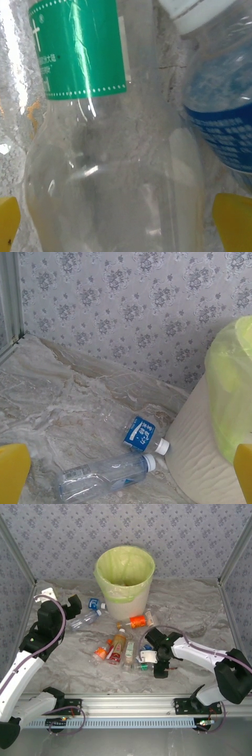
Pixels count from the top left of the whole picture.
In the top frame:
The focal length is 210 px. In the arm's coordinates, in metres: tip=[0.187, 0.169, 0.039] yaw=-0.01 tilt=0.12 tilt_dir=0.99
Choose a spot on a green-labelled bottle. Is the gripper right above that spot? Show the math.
Green-labelled bottle: at (102, 157)
Going straight down, the gripper lands at: (112, 170)
Error right in the image ~ -0.005 m
Error up in the image ~ 0.008 m
Image right, in the arm's axes = (cos(yaw), sin(yaw)) = (cos(-0.01), sin(-0.01)) = (1.000, -0.010)
Image up, in the arm's axes = (-sin(yaw), cos(yaw)) = (0.010, 1.000)
Move = error right * image right + error up * image up = -0.005 * (1.000, -0.010) + 0.008 * (0.010, 1.000) = (-0.005, 0.008) m
Target = tip + move = (0.187, 0.169) + (-0.005, 0.008) = (0.182, 0.177) m
Distance to move = sqrt((-0.005)**2 + 0.008**2) = 0.009 m
Lined up (within 0.02 m)? 0.009 < 0.02, so yes
